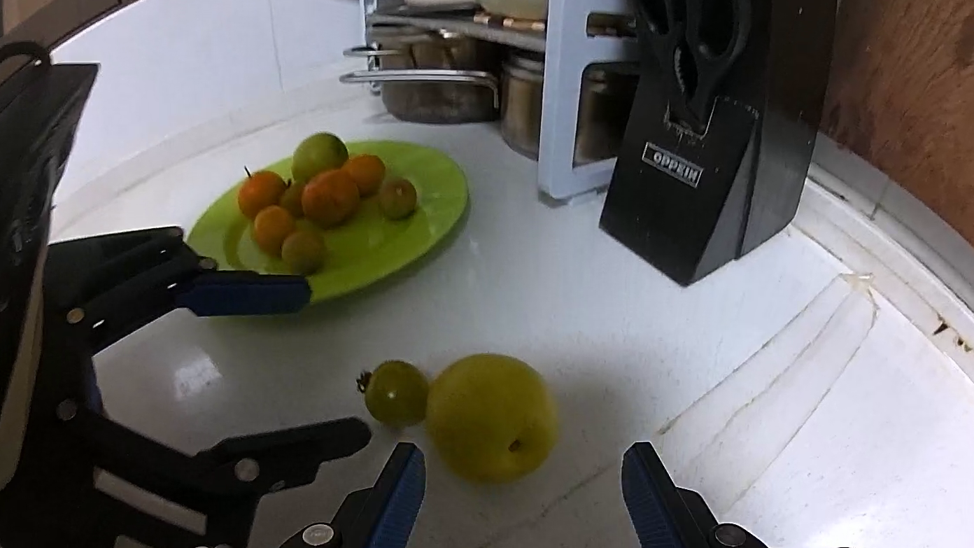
Q1. If the black knife block at [701, 189] were moved to the other side of the green apple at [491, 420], which way would it travel in the picture, right or left?
A1. left

Q2. If the green apple slides right in the image, does the sideways gap between it and the black knife block at [701, 189] get smaller?
A2. yes

Q3. Would the black knife block at [701, 189] have a smaller row number than the green apple in an image array where row 0 is the top?
A3. yes

Q4. Were the photo printed and hung upside down on a wall, which of the green apple or the black knife block at [701, 189] would be seen nearer the floor?
A4. the black knife block

Q5. Comparing closeness to the camera, which of these claims is accurate: the black knife block at [701, 189] is nearer or the green apple is nearer?
A5. the green apple is nearer

